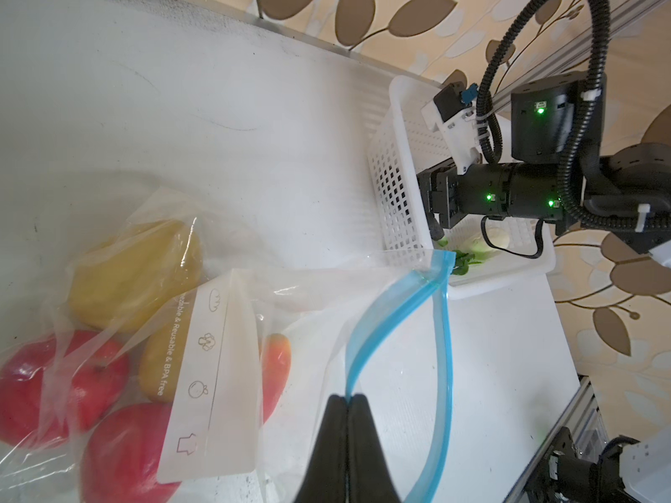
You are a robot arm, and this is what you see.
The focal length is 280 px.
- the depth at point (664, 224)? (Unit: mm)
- Maybe 207 mm.
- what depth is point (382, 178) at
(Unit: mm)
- 394 mm from the camera.
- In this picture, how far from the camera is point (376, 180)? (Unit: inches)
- 16.0 in, roughly.
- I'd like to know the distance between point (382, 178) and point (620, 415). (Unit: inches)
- 32.3 in
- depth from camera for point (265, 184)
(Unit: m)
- Approximately 0.330 m.
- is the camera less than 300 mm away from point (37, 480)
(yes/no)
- yes
